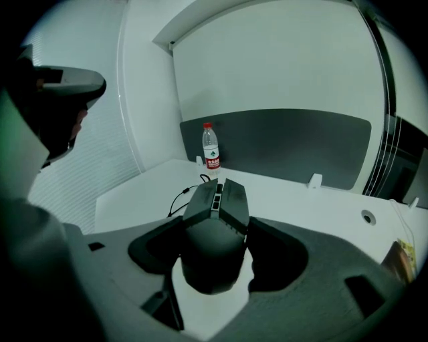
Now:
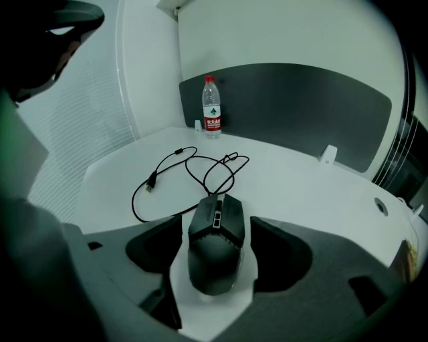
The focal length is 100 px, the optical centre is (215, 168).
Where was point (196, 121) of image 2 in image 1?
[198, 157]
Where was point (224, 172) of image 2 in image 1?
hidden
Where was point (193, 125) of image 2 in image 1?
[195, 159]
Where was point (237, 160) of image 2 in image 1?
hidden
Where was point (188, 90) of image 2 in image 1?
[188, 130]
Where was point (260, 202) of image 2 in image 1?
hidden
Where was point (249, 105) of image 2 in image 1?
[243, 144]
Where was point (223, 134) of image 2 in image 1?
[222, 168]
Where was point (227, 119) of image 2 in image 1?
[225, 155]
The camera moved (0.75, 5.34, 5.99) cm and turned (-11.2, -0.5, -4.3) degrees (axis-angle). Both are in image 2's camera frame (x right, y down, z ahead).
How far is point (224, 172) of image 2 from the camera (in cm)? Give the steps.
Match in image 1: hidden, so can't triangulate
Depth ≈ 21.7 cm
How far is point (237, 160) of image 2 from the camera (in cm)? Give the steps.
Match in image 1: hidden, so can't triangulate
Depth ≈ 25.0 cm
